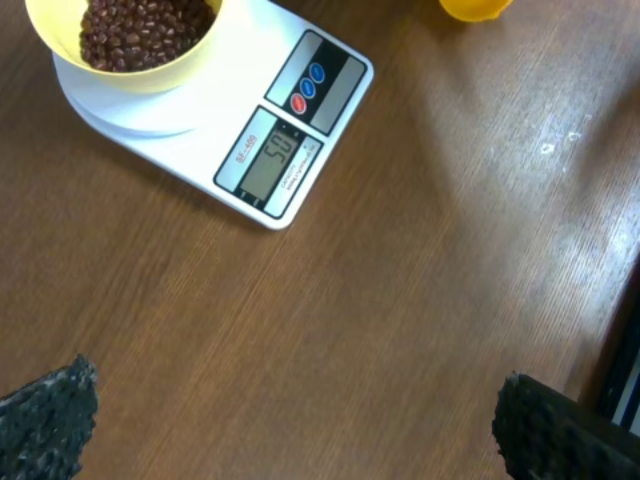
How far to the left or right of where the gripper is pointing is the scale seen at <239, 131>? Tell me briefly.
0.046 metres left, approximately.
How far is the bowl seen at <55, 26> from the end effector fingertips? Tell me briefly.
The bowl seen at <55, 26> is 0.283 metres away.
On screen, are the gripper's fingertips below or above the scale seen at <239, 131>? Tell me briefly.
In the camera image, the gripper's fingertips are below the scale seen at <239, 131>.
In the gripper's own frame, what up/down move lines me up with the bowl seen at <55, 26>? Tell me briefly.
The gripper should go 0.075 metres up.
